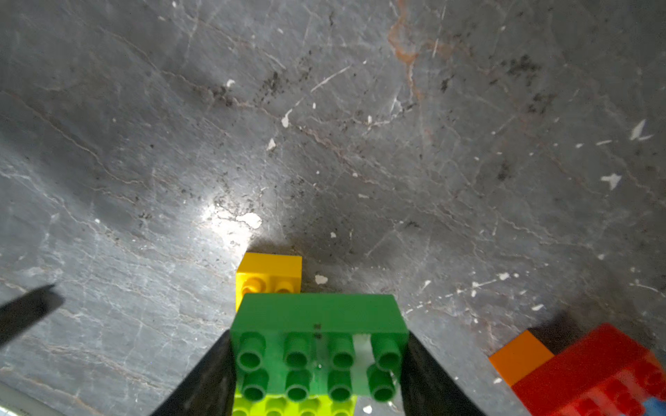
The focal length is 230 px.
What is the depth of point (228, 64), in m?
0.102
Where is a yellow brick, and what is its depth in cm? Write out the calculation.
Pixel: (267, 273)
Endpoints: (236, 282), (300, 282)
Size in pixels = 300 - 236 = 64 px
True size: about 3.1 cm
Distance from the camera = focal length * true size / size in pixels = 230 * 3.1 / 64 = 11.1 cm
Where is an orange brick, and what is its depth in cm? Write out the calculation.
Pixel: (523, 354)
Endpoints: (498, 372), (541, 342)
Size in pixels = sqrt((541 - 498)^2 + (372 - 342)^2) = 52 px
True size: about 3.2 cm
Distance from the camera = focal length * true size / size in pixels = 230 * 3.2 / 52 = 14.2 cm
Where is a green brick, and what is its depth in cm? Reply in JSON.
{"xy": [315, 344], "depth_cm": 8.9}
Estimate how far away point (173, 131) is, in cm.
10.9
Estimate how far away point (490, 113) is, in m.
0.114
